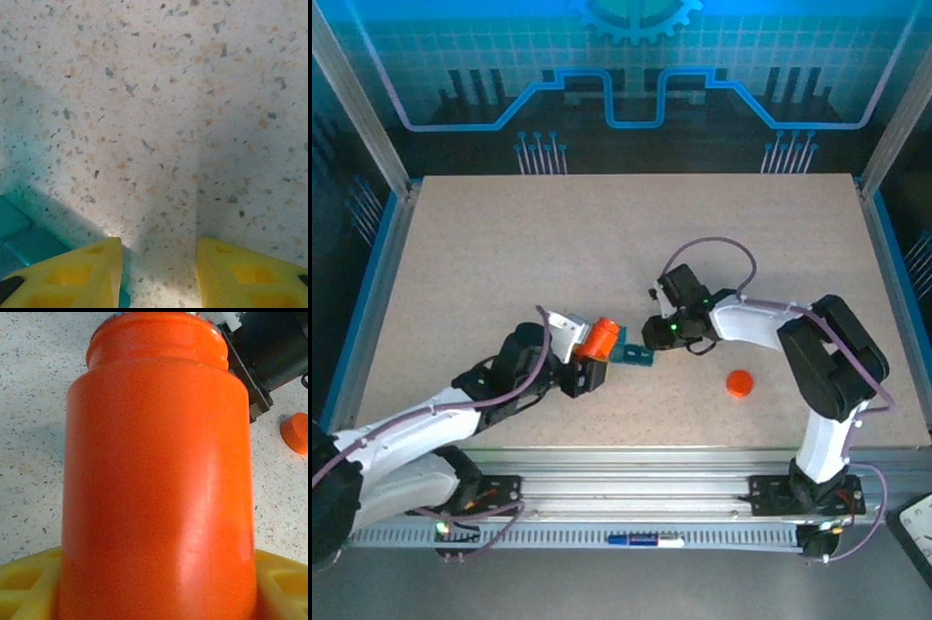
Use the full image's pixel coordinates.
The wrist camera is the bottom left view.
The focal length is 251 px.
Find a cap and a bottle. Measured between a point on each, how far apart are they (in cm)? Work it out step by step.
Cap: at (303, 432), depth ≈ 28.9 cm
Bottle: at (154, 478), depth ≈ 5.1 cm
Offset in the image plane ≈ 17.9 cm
Depth offset = 28.9 - 5.1 = 23.8 cm
Straight-line distance = sqrt(offset in the image plane^2 + depth offset^2) = sqrt(17.9^2 + 23.8^2) = 29.8 cm
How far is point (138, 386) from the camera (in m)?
0.052
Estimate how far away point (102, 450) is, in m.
0.053
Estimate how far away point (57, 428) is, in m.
0.210
